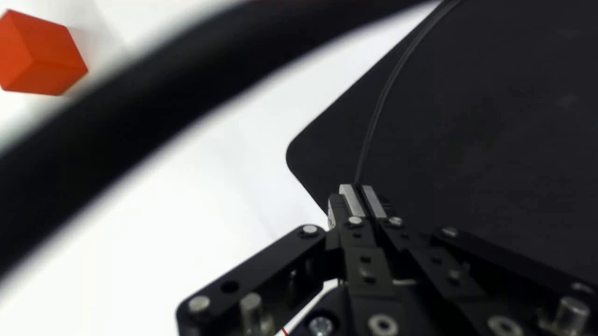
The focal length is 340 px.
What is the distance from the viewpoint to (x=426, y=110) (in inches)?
9.52

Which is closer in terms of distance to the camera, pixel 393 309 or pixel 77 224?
pixel 393 309

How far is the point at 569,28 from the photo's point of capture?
0.690 ft

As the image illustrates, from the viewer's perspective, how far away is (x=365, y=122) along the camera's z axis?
0.257m

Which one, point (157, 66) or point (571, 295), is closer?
point (571, 295)

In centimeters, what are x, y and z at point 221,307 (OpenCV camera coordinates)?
(-2.0, 3.5, 8.6)

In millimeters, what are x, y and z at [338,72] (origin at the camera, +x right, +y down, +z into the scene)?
(30, -75, 261)

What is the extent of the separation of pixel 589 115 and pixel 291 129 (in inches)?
7.83

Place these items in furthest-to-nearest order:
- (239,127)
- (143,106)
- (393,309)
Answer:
1. (143,106)
2. (239,127)
3. (393,309)

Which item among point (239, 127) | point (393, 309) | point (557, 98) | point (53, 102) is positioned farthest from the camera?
point (53, 102)

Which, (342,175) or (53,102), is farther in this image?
(53,102)

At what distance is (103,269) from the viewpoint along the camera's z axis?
379 millimetres

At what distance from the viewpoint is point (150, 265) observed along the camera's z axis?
35.3 centimetres

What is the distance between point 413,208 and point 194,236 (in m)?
0.204

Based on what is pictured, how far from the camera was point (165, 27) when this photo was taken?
308 millimetres

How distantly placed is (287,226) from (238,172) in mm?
64

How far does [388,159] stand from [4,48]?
361 mm

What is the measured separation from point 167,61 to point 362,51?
0.176 metres

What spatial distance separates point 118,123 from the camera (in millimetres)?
338

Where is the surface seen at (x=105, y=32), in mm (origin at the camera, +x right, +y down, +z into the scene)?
(-189, -134, 332)

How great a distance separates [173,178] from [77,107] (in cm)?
13.5

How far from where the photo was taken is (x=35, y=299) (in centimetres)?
43.3

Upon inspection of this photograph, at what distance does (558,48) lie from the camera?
213mm
